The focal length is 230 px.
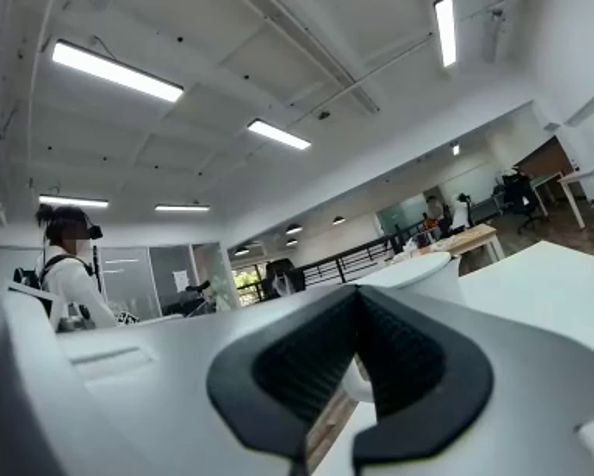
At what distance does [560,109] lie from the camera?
1.67 m

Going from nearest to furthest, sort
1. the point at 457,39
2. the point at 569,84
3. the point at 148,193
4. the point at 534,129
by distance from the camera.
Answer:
the point at 569,84, the point at 457,39, the point at 534,129, the point at 148,193

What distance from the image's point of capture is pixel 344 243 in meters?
5.94

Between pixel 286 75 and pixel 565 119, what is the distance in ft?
13.93

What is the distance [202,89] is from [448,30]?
3082 mm

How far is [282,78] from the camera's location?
2732 mm

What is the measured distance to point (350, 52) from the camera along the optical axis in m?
2.27

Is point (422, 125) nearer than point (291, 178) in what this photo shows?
Yes

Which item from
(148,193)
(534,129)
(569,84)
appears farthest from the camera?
(148,193)

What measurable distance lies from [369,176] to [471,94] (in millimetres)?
2376

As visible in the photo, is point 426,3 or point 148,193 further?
point 148,193

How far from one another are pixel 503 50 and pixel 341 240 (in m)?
5.36

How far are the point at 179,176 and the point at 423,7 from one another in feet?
17.57

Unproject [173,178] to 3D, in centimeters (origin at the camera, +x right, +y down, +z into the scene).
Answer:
(-272.5, -116.0, 495.2)

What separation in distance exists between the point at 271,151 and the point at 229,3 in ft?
10.54

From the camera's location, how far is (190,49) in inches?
78.38

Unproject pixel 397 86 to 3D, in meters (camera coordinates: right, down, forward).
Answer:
(1.615, -2.516, 3.119)

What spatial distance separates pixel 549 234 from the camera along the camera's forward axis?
6.960 feet

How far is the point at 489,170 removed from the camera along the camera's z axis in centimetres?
397.4

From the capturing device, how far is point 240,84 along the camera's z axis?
8.828 feet

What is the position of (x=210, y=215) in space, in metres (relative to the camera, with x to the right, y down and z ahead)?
(-2.337, -0.540, 6.467)

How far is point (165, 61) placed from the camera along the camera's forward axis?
2.06 meters
